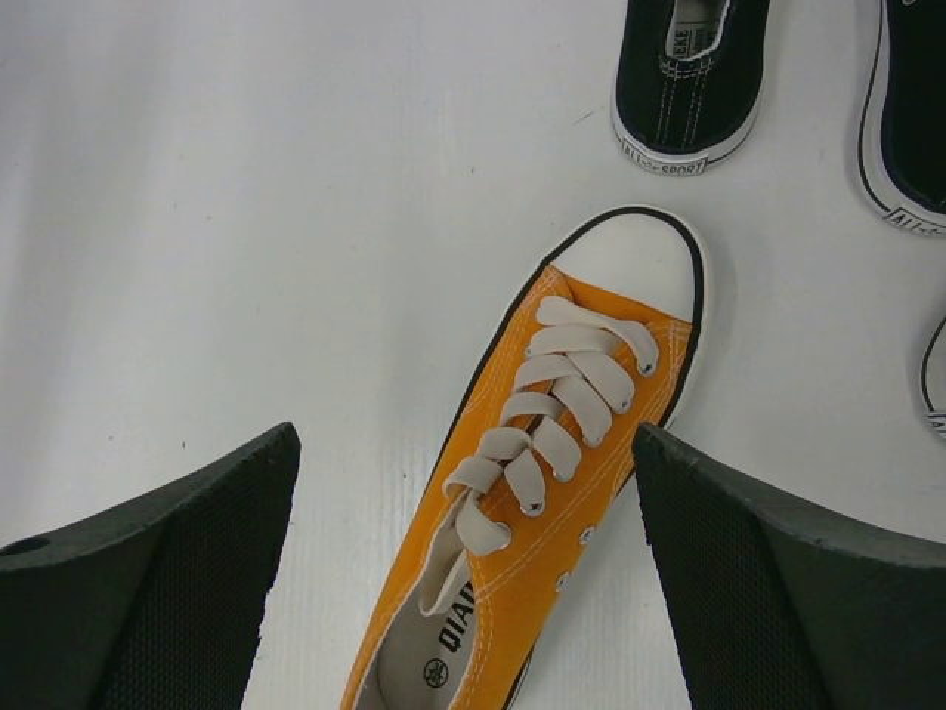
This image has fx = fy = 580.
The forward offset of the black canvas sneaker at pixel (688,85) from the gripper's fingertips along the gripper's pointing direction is 130 mm.
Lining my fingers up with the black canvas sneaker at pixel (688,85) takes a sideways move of 83 mm right.
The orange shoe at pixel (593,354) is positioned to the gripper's right.
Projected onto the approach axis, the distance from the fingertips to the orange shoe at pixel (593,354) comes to 60 mm.
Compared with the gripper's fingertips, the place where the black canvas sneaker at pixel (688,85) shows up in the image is higher.
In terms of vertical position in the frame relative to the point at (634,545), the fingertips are further up.
